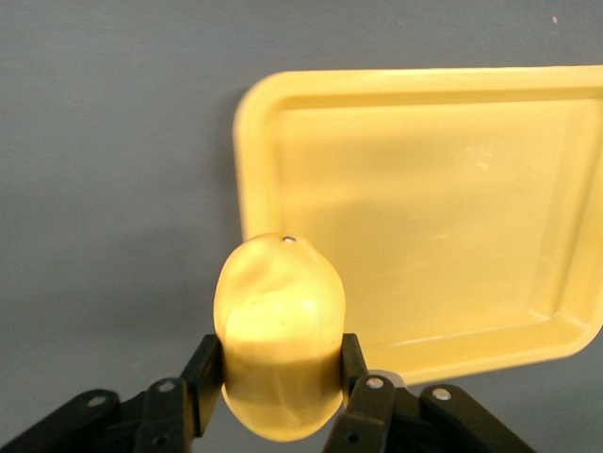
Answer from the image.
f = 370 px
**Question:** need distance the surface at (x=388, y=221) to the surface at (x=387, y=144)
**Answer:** approximately 6.1 cm

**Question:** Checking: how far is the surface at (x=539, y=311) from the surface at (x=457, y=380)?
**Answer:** approximately 10.9 cm

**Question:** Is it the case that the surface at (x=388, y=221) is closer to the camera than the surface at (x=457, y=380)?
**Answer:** yes

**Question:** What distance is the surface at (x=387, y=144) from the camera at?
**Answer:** approximately 27.7 cm

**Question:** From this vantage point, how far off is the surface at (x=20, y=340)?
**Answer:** approximately 28.1 cm

